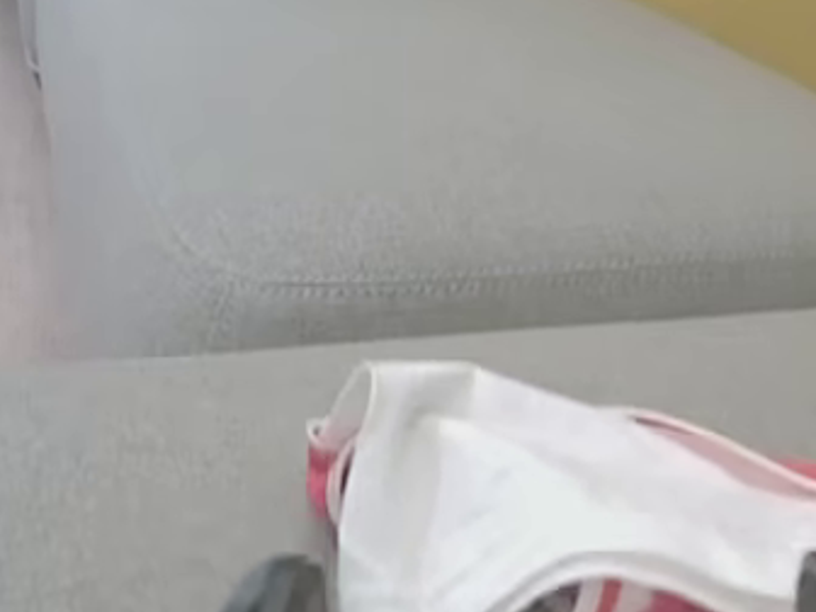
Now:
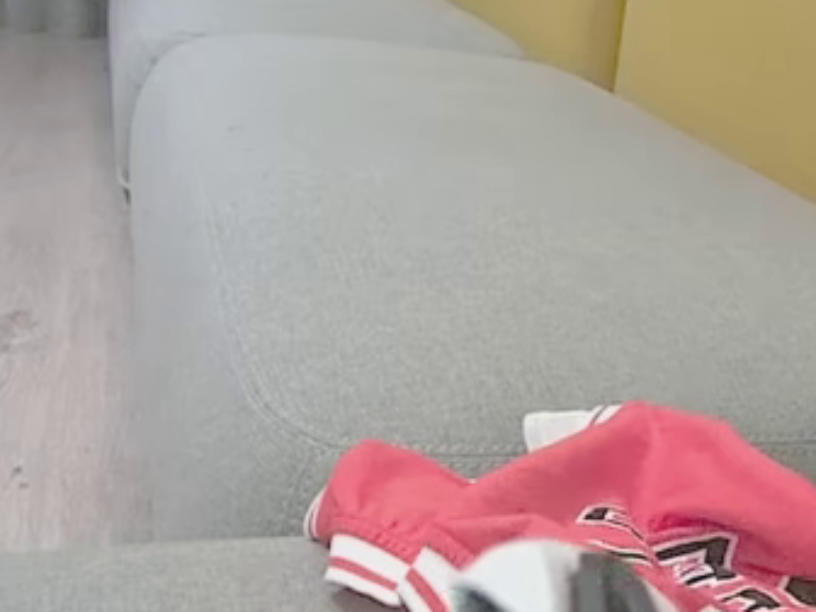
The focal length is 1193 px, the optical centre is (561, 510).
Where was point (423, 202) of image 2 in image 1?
[332, 53]
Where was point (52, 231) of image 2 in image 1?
out of view
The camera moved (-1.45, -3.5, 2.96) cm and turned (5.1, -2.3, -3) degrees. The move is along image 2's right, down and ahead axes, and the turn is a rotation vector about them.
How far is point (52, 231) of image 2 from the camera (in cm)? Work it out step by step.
Match in image 1: out of view, so can't triangulate
Depth ≈ 173.3 cm
